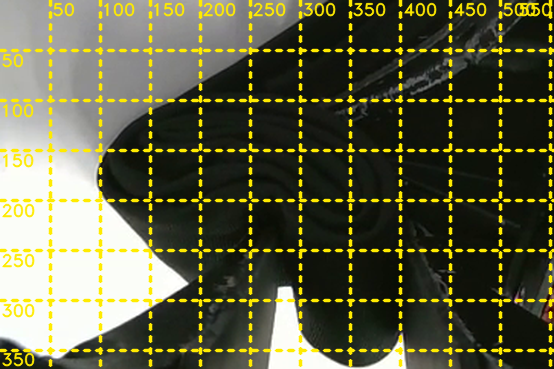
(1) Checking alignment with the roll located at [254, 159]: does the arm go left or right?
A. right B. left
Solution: B
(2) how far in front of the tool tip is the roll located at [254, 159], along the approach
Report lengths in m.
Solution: 0.011 metres
